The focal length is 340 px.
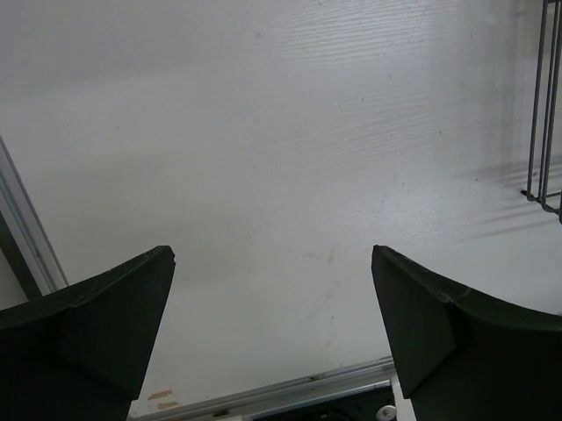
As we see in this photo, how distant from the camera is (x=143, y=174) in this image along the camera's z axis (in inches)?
13.06

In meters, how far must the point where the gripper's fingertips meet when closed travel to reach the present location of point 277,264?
0.235

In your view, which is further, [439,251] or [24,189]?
[439,251]

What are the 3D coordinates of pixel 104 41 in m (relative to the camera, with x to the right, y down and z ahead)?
(-0.153, -0.149, 0.291)

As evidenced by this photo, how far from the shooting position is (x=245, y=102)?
320 mm

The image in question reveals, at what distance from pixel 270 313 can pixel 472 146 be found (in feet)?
0.952

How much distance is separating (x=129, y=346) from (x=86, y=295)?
0.086ft

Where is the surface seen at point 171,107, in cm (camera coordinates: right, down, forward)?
(-10.3, -10.0, 31.5)

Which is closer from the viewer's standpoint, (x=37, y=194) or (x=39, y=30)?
(x=39, y=30)

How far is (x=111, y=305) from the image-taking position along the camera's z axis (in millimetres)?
96

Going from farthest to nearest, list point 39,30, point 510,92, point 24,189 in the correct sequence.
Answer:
point 510,92
point 24,189
point 39,30

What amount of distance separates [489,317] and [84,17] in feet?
1.157

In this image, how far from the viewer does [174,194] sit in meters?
0.342

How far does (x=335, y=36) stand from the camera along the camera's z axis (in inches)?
12.16

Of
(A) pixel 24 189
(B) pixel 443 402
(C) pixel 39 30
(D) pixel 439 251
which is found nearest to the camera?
(B) pixel 443 402

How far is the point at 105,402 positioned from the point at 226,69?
0.929 ft

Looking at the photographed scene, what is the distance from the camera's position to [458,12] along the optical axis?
319mm

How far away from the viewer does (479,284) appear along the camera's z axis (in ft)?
1.397

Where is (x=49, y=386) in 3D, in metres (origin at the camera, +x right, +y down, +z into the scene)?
(-0.049, 0.036, 0.071)

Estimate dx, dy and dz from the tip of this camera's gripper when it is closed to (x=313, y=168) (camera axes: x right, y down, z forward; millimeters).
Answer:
(36, -64, 201)

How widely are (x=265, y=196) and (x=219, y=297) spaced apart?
12.9 cm

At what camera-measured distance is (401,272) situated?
110 mm

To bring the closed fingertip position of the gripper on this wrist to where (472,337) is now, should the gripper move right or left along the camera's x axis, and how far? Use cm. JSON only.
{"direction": "right", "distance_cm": 4.4}

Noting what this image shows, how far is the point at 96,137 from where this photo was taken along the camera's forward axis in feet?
1.035

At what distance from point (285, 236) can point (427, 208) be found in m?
0.161

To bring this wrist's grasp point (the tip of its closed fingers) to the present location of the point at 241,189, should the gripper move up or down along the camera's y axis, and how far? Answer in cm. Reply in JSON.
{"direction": "up", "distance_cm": 4.3}

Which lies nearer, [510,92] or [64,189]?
[64,189]
